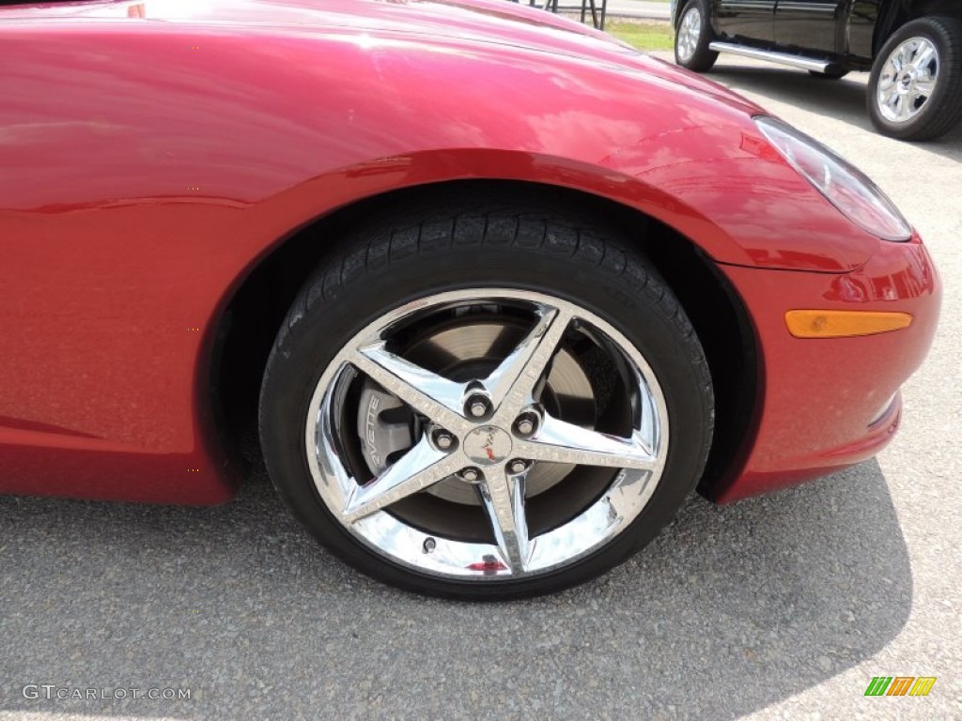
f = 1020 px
Looking at the picture, what's the actual width of the car wheel at pixel (x=487, y=402)? No need to be exact.
Answer:
Probably around 0.6 m.
Find the distance between the car wheel at pixel (x=487, y=402) and the camera. No need to be exact.
Answer:
The car wheel at pixel (x=487, y=402) sits about 1.5 m away.
What would you say the width of the black tire at pixel (x=456, y=266) is? No need to be exact.
Answer:
That'd be about 0.6 m.
Tell me if the wheel arch at pixel (x=324, y=241) would slide into a 0.41 m opening without touching the sides.
Answer:
no
Does a 0.5 m opening suffice to grasp the brake rotor at pixel (x=467, y=364) across its width?
Answer:
yes
Judging from the image, how far is the car wheel at pixel (x=487, y=402) from the black tire at pixel (x=456, y=266)? No need to be exact.
Answer:
Around 0.2 m.
